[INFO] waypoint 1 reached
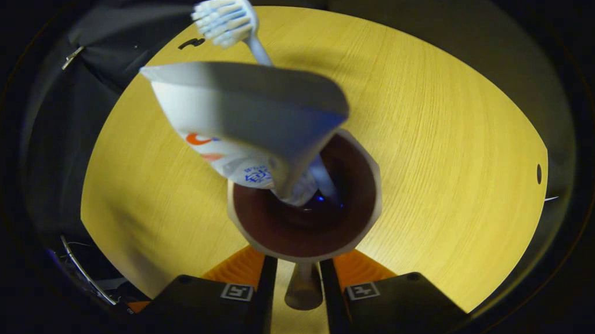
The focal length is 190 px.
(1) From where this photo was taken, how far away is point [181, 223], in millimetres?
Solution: ~197 millimeters
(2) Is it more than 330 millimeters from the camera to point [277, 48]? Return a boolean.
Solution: false
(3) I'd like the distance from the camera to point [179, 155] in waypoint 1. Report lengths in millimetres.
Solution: ~209 millimeters
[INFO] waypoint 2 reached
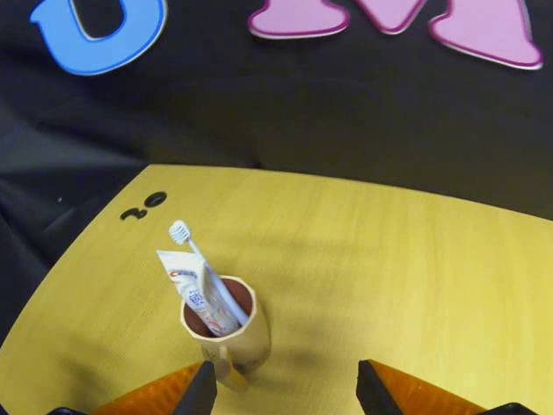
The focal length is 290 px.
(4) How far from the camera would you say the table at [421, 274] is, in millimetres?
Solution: ~349 millimeters
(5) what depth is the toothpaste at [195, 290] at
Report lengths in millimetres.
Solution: ~202 millimeters
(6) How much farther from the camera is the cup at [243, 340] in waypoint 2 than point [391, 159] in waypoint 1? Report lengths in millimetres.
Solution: 39 millimeters
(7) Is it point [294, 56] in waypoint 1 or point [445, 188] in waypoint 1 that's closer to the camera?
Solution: point [445, 188] in waypoint 1
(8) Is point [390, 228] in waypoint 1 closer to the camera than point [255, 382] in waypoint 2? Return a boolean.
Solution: true
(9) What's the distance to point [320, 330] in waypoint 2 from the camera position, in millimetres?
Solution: ~309 millimeters
